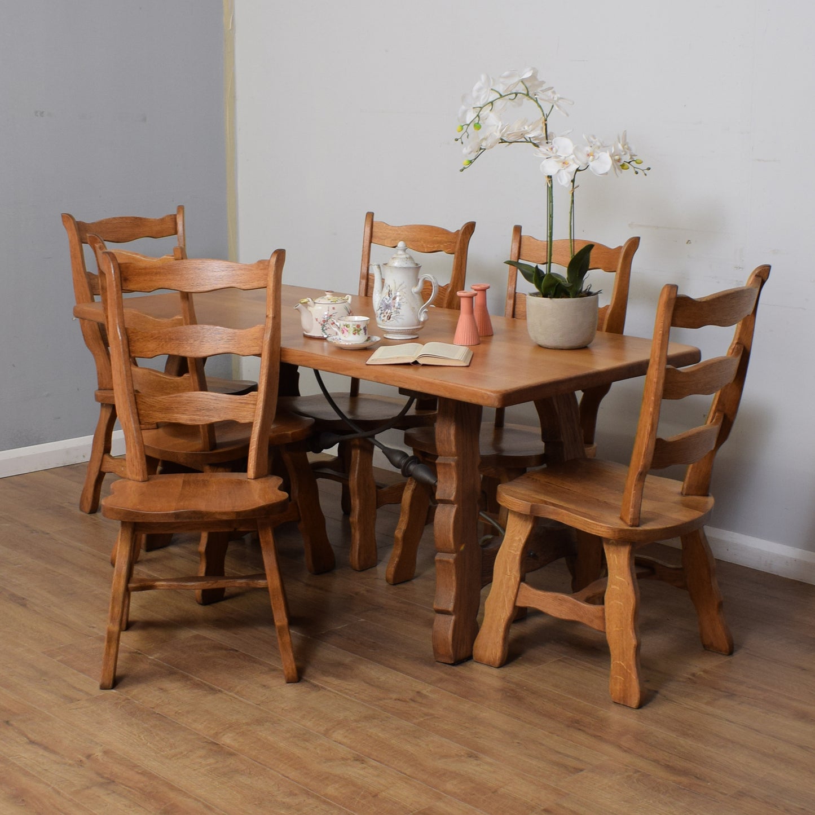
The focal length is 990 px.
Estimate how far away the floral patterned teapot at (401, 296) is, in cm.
258.6
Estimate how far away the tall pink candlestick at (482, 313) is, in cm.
266.6
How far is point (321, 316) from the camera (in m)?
2.570
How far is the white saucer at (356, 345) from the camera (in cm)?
245.9
